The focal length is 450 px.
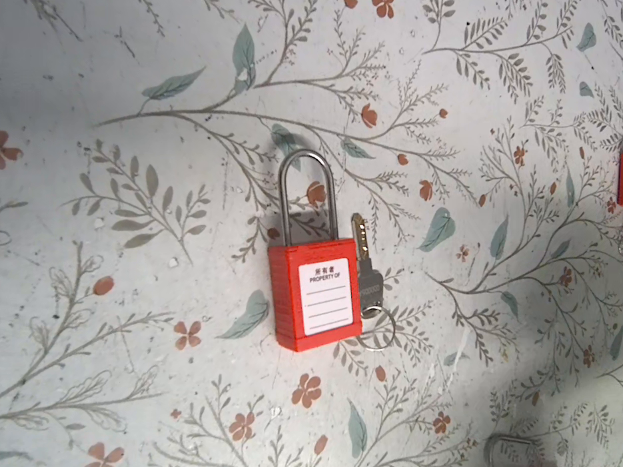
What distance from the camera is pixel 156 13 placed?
7.55 inches

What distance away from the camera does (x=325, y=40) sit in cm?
23.3

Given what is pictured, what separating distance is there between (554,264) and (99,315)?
31.6 cm

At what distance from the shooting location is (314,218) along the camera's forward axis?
0.23 metres

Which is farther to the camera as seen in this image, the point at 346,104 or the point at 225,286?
the point at 346,104

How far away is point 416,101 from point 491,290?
130mm

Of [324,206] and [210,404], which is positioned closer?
[210,404]

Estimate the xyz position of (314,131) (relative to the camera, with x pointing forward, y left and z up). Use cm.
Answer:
(22.9, -0.3, 4.7)

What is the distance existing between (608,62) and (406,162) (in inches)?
9.98

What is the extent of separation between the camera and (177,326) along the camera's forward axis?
194mm

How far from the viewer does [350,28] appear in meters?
0.24

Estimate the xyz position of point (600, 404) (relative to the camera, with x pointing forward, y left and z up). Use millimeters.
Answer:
(375, -258, -143)

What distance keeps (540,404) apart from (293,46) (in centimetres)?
29.8

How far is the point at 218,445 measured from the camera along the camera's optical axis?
0.20 m

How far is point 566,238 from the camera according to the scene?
1.136ft

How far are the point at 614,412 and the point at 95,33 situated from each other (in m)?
0.47

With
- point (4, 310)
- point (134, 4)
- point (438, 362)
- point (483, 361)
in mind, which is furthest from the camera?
point (483, 361)

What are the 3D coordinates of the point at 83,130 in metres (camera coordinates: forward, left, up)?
(0.178, 0.085, 0.036)

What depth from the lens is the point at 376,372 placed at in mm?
249

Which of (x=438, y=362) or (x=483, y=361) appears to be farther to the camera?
(x=483, y=361)

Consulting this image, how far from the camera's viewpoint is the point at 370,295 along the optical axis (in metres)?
0.24

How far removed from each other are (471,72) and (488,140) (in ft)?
0.14

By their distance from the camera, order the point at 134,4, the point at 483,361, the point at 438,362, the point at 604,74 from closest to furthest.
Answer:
the point at 134,4
the point at 438,362
the point at 483,361
the point at 604,74
